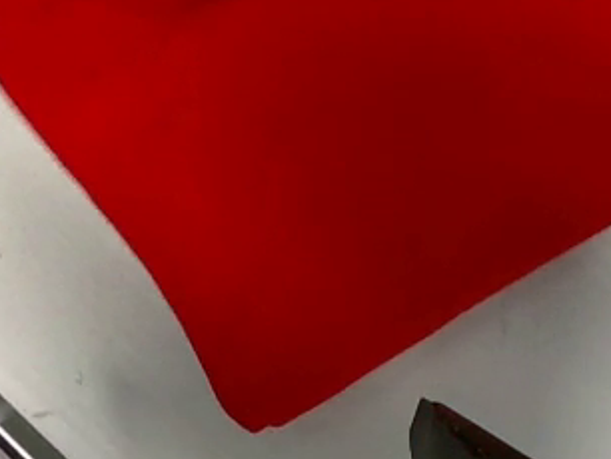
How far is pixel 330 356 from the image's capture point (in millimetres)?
162

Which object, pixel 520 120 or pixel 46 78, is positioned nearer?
pixel 520 120

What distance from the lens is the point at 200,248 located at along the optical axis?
0.539 ft

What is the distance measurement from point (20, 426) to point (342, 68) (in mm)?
134

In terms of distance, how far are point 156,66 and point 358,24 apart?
41 millimetres

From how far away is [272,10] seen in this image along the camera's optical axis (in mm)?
151

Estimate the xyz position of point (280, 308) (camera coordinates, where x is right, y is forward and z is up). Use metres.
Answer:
(-0.005, 0.162, -0.017)

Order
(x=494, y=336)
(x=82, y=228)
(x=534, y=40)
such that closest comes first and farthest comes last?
(x=534, y=40) → (x=494, y=336) → (x=82, y=228)

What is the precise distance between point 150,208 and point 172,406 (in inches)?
2.16

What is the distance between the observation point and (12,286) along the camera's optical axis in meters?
0.196

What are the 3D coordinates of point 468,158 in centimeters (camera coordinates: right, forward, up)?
(3.0, 15.0, 1.3)

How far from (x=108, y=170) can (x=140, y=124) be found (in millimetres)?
12

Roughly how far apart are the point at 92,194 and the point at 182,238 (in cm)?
2.3

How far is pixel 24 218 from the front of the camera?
7.43 inches

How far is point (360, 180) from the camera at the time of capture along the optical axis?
6.14 inches

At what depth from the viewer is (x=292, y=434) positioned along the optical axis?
0.183m

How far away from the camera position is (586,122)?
143 millimetres

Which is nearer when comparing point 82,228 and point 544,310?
point 544,310

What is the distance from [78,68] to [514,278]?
98 millimetres

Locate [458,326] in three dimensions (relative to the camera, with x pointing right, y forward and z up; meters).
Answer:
(0.031, 0.164, -0.020)

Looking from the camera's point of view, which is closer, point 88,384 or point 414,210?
point 414,210

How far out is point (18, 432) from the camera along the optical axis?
21.0 cm

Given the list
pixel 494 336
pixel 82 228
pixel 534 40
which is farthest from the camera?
pixel 82 228
